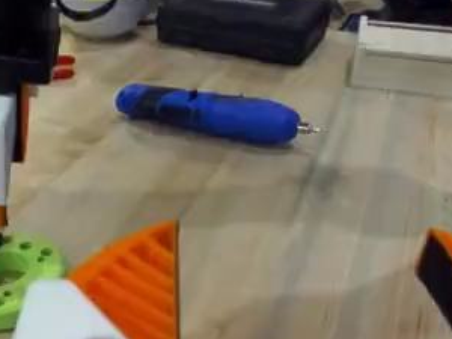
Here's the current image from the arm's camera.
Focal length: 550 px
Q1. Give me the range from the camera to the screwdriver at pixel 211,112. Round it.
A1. 58 cm.

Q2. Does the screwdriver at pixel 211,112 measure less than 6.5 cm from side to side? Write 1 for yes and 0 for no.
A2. 1

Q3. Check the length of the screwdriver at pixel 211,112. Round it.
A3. 23 cm.

